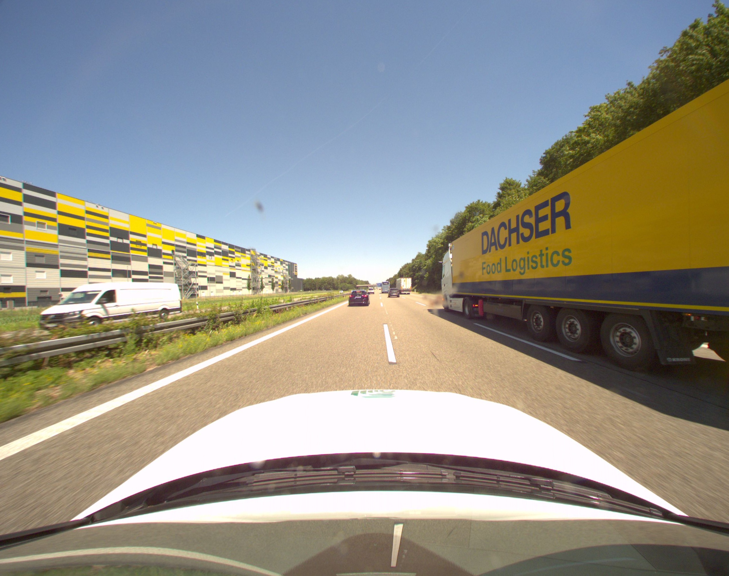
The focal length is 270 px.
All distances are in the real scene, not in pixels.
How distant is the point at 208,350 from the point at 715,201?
9.58 metres

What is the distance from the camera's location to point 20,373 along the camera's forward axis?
4696 millimetres

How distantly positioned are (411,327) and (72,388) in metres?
8.77

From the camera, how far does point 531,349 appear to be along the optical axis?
21.0 ft

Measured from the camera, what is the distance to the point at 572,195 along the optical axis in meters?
5.96

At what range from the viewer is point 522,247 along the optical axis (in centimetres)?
802

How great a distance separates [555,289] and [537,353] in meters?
1.67

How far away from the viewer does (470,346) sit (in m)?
6.91

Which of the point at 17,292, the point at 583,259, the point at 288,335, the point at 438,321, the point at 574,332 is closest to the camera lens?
the point at 583,259

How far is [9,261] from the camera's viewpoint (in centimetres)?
5845

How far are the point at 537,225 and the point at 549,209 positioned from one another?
638 mm

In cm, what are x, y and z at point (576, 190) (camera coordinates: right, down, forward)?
(445, -204, 587)

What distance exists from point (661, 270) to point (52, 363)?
11.4 metres

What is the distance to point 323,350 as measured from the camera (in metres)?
6.78

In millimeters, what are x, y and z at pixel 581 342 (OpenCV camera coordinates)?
(4660, 1229, 6004)

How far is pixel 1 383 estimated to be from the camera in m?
4.15

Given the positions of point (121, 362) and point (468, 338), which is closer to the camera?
point (121, 362)

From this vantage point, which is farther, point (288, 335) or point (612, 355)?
point (288, 335)

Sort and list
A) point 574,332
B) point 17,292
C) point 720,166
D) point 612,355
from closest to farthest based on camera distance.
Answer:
1. point 720,166
2. point 612,355
3. point 574,332
4. point 17,292

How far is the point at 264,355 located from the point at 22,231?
94.0m

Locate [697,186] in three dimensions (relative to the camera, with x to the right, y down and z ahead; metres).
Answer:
(4.41, -1.32, 3.68)

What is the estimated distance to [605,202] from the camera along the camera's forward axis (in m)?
5.10

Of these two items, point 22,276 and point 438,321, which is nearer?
point 438,321
